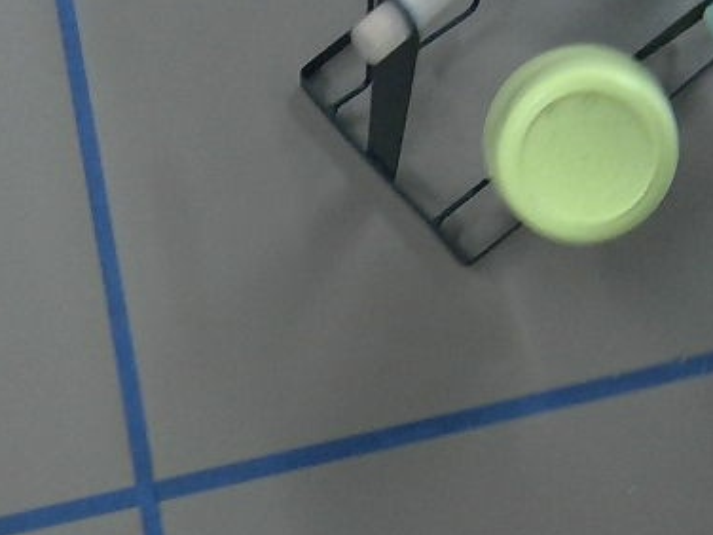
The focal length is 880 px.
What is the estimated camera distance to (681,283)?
45.5cm

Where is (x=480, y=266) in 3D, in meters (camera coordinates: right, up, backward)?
(0.063, 0.001, -0.453)

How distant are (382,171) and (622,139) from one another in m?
0.142

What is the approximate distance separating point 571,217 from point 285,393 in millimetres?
175

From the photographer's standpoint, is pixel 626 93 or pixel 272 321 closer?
pixel 626 93

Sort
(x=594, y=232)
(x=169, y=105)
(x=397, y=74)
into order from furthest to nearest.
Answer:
1. (x=169, y=105)
2. (x=594, y=232)
3. (x=397, y=74)

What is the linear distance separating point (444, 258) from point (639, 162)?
0.136m

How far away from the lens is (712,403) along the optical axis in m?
0.445

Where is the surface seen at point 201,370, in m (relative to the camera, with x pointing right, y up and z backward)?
(-0.078, -0.052, -0.441)

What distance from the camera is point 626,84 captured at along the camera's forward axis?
0.332 m

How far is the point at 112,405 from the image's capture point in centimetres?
43.7

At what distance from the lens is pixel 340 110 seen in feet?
1.515

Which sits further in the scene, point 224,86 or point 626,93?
point 224,86

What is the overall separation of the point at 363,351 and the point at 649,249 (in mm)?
154

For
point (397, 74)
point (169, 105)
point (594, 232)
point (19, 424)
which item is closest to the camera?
point (397, 74)

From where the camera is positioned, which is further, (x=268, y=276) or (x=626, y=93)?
(x=268, y=276)

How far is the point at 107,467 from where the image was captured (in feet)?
1.415

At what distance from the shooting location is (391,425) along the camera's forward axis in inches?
17.27

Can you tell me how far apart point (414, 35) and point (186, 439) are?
239 millimetres

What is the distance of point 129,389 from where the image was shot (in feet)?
1.437

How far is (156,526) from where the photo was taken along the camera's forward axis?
0.427 m

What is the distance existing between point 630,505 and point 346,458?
13.8 cm

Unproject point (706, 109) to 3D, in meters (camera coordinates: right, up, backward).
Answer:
(0.182, 0.083, -0.472)
